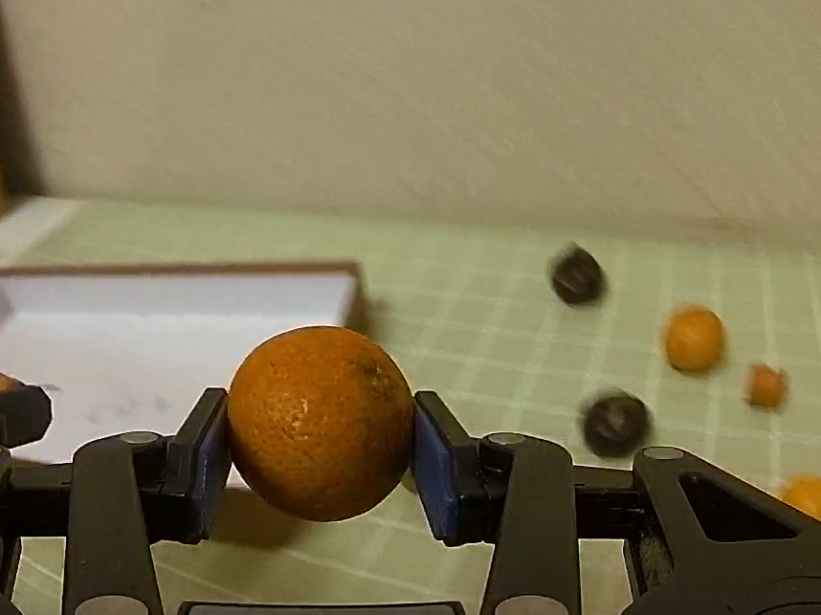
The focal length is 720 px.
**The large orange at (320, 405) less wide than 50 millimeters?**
Yep.

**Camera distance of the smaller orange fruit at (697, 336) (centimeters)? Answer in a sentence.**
In this image, the depth of the smaller orange fruit at (697, 336) is roughly 37.2 centimeters.

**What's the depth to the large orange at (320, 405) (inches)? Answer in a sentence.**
The large orange at (320, 405) lies at roughly 4.6 inches from the camera.

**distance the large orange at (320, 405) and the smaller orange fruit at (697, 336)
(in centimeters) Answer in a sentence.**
The actual distance between the large orange at (320, 405) and the smaller orange fruit at (697, 336) is close to 33.6 centimeters.

